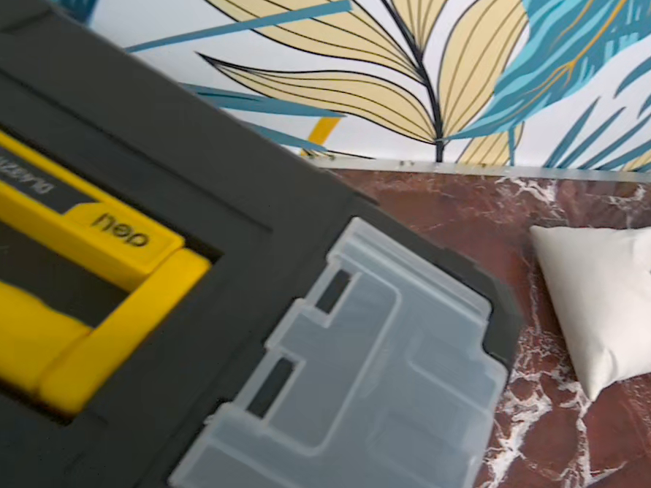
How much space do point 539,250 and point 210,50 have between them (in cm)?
34.7

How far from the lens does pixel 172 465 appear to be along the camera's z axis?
0.561 ft

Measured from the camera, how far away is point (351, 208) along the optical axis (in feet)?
0.824

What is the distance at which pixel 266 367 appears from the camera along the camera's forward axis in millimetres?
195

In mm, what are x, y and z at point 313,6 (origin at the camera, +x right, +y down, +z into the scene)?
(-4, -182, 437)

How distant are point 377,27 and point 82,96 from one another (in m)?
0.279

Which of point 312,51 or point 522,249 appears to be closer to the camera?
point 312,51

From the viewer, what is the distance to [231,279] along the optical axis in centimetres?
21.6

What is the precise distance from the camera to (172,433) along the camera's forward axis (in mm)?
177

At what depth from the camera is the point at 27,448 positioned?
0.172 meters

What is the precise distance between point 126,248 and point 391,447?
126mm

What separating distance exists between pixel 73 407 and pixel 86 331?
0.089 ft

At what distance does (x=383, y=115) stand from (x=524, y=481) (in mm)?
365

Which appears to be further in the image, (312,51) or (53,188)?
(312,51)

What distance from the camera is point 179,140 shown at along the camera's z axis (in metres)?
0.255

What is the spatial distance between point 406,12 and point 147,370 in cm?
37.6

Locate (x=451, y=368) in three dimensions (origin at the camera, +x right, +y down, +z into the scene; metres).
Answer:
(0.055, 0.051, 0.207)

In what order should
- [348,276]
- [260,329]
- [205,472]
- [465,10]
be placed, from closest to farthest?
[205,472] → [260,329] → [348,276] → [465,10]

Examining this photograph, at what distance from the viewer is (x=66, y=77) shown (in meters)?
0.262

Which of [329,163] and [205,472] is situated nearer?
[205,472]

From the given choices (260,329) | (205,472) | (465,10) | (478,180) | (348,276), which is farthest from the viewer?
(478,180)

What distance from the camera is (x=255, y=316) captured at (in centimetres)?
20.7

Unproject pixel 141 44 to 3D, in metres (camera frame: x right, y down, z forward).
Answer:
(-0.132, -0.142, 0.444)
